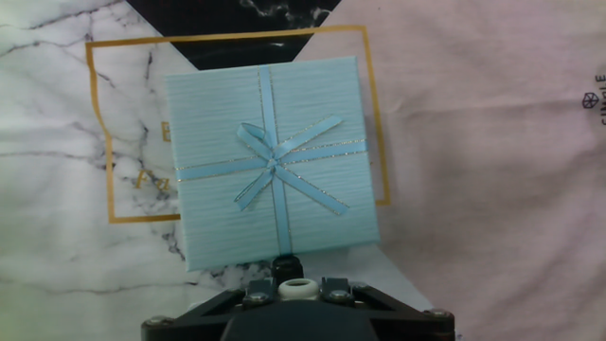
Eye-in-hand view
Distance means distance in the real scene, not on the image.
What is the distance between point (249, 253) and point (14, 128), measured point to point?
9.4 inches.
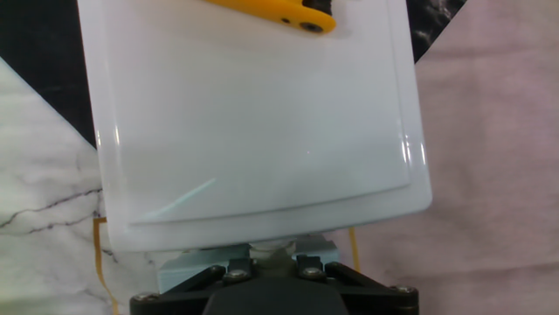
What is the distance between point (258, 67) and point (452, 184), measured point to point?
11.1 inches.
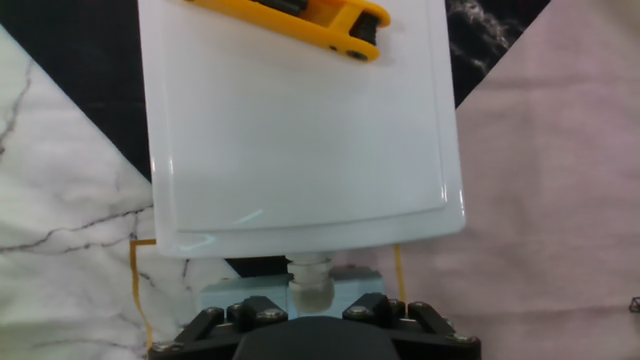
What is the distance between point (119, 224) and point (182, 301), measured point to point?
3.8 inches.
